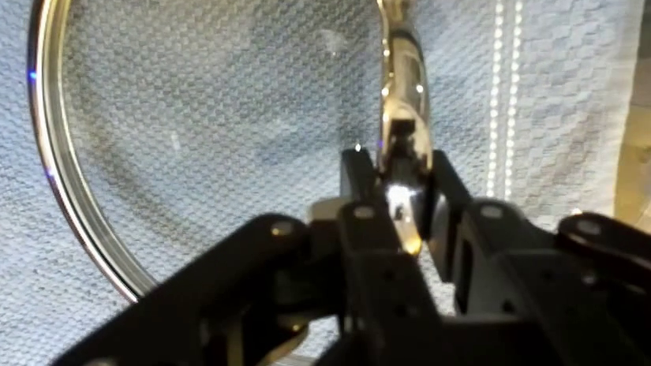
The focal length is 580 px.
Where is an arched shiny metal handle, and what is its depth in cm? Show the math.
Location: (404, 123)
Opposite edges: (381, 101), (427, 100)
Apparent size = √((427 − 381)² + (101 − 100)²) = 46 px
Actual size ≈ 1.3 cm
Distance from the camera = focal length × actual size ÷ apparent size = 580 × 1.3 ÷ 46 = 16.4 cm
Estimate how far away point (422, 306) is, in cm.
9.1
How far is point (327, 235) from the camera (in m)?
0.13
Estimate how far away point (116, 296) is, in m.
0.30
